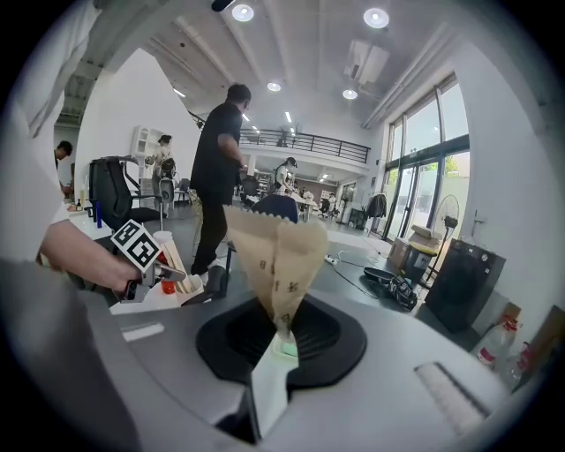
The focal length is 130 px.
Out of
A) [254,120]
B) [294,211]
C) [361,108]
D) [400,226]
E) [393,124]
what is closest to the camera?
[294,211]

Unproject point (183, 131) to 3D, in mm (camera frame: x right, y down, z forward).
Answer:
(-2923, -2597, 2832)

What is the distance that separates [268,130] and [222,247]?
6.302 meters

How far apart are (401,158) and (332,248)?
3.825 meters

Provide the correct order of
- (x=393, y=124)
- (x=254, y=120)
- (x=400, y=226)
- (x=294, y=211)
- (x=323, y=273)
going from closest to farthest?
(x=294, y=211), (x=323, y=273), (x=400, y=226), (x=393, y=124), (x=254, y=120)

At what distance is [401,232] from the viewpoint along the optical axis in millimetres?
2952

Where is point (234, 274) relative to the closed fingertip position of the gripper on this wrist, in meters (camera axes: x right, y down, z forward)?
(-0.505, 0.473, 1.145)

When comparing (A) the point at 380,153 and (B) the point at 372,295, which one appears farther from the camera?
(A) the point at 380,153

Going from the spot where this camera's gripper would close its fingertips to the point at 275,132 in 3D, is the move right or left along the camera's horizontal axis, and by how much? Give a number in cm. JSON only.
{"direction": "left", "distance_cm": 43.9}

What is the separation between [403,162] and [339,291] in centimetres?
442.7

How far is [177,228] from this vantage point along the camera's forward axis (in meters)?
2.062

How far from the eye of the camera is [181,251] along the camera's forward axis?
1457 mm

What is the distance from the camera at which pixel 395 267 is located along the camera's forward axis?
1.924 metres

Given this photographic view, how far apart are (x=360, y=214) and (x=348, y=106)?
4.854 m

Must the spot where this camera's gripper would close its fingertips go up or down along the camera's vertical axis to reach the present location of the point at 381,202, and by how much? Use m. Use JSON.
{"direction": "up", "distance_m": 0.688}

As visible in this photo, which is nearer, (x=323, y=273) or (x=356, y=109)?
(x=323, y=273)

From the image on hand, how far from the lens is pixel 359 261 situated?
202.9cm

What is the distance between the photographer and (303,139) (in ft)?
18.414

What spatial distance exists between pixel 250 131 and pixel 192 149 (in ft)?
11.779

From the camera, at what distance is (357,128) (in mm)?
5037

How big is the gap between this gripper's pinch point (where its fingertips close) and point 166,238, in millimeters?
393

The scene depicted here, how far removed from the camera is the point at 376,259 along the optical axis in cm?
220.0

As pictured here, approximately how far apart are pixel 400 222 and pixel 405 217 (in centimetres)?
31.2

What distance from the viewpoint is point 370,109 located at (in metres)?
4.196

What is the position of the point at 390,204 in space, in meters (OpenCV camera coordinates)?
(3.507, -0.595, 3.728)

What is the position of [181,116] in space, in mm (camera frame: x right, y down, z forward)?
(-2927, -3007, 2584)

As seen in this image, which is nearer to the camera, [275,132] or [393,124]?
[393,124]
